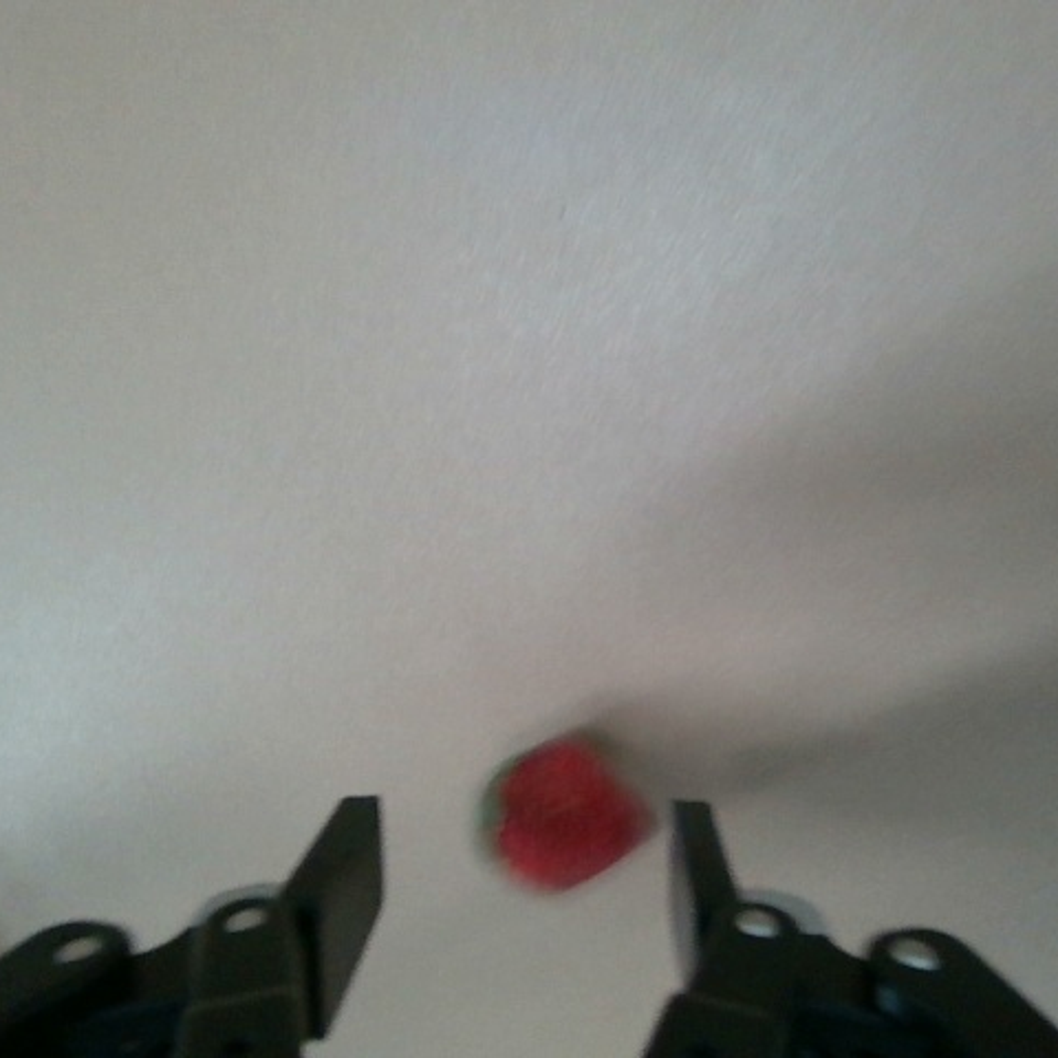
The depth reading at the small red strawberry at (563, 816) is twenty centimetres.
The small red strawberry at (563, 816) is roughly three centimetres across.
